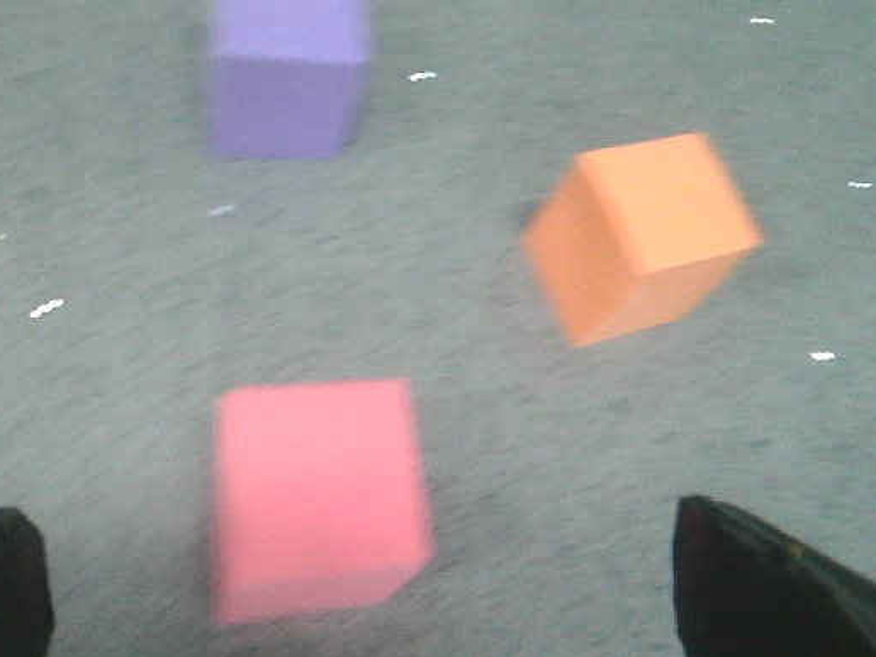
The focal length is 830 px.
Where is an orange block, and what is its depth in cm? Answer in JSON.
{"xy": [640, 236], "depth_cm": 32.6}
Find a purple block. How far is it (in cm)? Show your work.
Position in the image: (289, 77)
Edges: (207, 78), (365, 78)
Span in the image = 365 − 207 = 158 px
Physical span ≈ 6.5 cm
Depth = focal length × physical span / span in the image = 830 × 6.5 / 158 = 34.1 cm
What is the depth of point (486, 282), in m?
0.377
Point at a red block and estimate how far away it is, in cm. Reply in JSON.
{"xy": [316, 496], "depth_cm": 25.2}
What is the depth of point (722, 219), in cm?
33.9
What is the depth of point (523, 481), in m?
0.336
